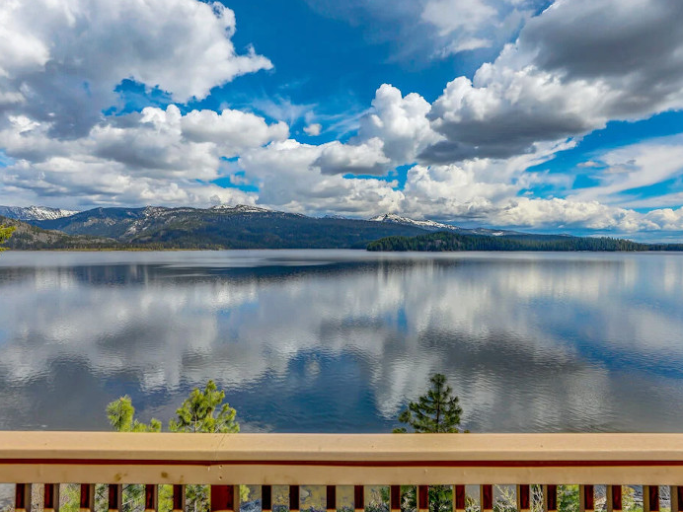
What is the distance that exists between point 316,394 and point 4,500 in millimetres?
16820

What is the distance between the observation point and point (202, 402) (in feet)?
48.0

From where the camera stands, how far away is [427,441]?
83.8 inches

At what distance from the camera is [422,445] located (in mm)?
2072

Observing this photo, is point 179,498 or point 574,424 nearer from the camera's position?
point 179,498

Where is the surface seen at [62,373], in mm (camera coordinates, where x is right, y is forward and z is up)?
(-21984, 30623, -9216)

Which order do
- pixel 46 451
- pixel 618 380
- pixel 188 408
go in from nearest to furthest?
pixel 46 451 < pixel 188 408 < pixel 618 380

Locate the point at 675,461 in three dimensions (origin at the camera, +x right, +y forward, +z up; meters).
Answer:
(1.67, 2.05, -1.02)

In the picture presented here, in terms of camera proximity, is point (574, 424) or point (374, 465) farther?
point (574, 424)

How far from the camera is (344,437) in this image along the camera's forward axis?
208 centimetres

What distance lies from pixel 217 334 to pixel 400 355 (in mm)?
20025

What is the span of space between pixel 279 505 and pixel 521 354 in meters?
28.8

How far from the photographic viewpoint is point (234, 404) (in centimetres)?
2544

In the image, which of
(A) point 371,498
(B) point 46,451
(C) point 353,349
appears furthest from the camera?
(C) point 353,349

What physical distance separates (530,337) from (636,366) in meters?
9.59

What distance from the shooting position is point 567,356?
35.8 meters

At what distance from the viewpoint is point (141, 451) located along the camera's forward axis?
1.90 m

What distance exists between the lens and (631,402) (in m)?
26.7

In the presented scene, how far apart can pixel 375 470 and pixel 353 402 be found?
2570 centimetres

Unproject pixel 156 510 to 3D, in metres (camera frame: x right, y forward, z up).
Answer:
(-0.96, 2.04, -1.31)

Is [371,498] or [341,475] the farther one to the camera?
[371,498]

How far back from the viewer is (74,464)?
1930mm

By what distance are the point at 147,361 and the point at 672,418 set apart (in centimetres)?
3780
